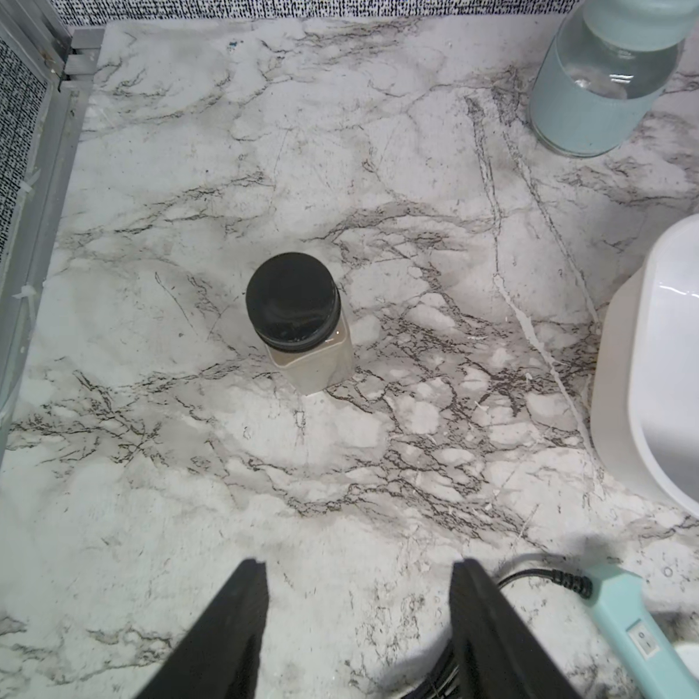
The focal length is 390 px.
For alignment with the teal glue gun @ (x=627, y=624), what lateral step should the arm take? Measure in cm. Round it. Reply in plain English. The left/right displacement of the teal glue gun @ (x=627, y=624) relative to the tool tip is 15 cm to the right.
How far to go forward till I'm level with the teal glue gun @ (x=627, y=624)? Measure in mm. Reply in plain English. Depth-wise, along the approach, the teal glue gun @ (x=627, y=624) lies in front of the fingers by 67 mm.
